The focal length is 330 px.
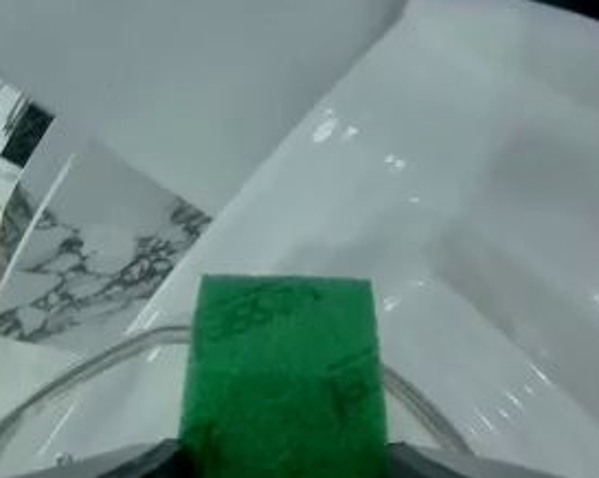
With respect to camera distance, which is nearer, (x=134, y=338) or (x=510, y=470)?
(x=510, y=470)

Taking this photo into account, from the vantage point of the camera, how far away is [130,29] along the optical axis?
0.136 meters

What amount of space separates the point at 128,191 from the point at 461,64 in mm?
470

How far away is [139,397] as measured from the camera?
0.180m

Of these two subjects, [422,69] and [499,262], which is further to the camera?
[422,69]

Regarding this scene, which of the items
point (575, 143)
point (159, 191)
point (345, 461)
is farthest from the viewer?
point (159, 191)

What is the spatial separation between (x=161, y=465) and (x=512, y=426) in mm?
159

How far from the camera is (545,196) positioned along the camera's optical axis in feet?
0.398

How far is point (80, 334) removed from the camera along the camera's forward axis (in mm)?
545

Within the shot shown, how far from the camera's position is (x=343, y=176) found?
0.169 m

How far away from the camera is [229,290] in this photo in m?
0.103

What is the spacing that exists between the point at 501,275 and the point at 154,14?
0.200m

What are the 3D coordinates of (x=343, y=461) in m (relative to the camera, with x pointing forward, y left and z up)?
(0.080, -0.013, -0.062)

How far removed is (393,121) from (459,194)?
5.0cm

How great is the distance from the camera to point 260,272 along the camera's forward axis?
169 mm

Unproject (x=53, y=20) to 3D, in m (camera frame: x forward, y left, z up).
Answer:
(0.114, 0.105, 0.100)

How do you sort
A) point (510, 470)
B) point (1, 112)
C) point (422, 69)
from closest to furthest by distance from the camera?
point (510, 470)
point (422, 69)
point (1, 112)

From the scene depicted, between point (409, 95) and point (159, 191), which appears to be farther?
point (159, 191)

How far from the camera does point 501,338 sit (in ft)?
0.491

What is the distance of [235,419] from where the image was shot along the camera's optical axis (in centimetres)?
8.5

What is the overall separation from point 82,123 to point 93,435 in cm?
20.5

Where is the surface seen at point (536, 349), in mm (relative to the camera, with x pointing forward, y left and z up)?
(137, -116, -50)
